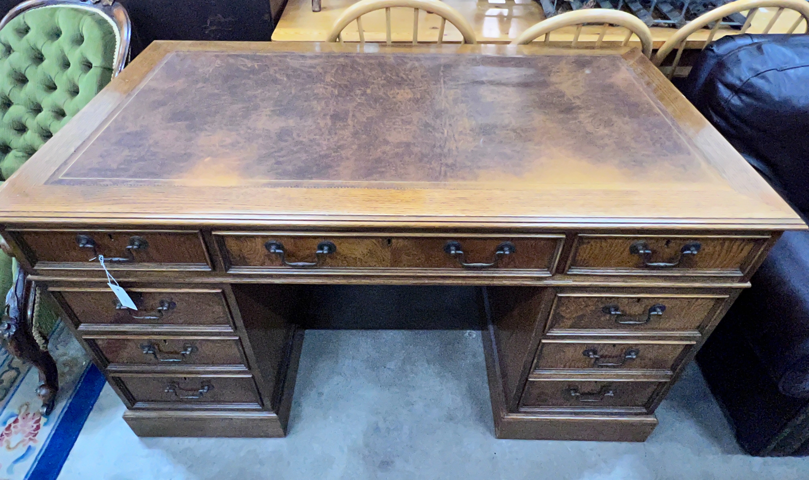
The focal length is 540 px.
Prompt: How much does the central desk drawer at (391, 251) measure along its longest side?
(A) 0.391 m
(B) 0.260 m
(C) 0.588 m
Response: C

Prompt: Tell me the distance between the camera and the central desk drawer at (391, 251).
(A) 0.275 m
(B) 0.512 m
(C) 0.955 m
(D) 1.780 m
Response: C

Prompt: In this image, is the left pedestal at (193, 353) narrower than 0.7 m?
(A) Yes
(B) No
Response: A

